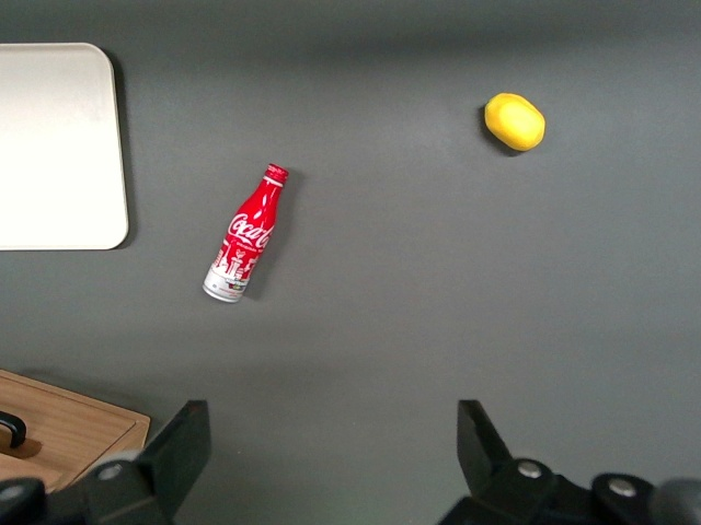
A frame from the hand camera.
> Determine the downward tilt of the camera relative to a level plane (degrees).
79 deg.
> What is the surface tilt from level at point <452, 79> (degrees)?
0 deg.
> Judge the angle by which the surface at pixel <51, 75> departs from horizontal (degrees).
0 deg.
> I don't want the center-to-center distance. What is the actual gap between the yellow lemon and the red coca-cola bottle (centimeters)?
25.3 cm.
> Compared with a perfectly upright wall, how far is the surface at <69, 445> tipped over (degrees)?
2 deg.
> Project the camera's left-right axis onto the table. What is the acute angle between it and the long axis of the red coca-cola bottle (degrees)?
61 deg.
